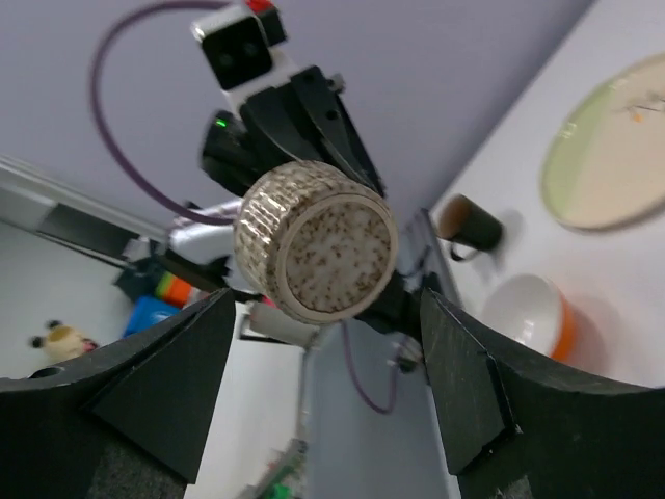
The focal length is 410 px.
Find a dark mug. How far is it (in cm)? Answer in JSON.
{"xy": [468, 226], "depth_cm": 56.0}
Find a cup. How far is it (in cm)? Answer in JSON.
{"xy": [315, 236], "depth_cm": 16.7}
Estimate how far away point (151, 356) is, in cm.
8.7
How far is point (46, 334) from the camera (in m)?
2.52
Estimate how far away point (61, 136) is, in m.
0.76
